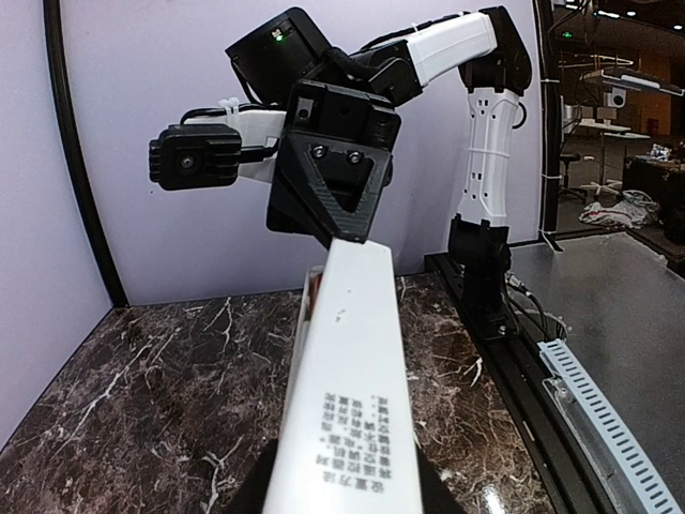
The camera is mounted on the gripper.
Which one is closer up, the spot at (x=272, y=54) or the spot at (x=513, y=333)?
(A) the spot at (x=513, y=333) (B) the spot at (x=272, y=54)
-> (B)
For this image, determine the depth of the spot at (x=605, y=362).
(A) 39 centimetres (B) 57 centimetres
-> (A)
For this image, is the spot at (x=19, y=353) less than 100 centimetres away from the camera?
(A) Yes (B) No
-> (A)
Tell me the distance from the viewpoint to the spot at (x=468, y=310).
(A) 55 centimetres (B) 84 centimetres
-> (A)
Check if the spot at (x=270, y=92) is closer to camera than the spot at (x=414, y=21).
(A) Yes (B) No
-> (A)
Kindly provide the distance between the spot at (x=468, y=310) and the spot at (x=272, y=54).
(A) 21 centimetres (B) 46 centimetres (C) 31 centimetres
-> (B)
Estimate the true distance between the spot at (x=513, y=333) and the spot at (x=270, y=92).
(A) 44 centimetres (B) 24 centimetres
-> (A)
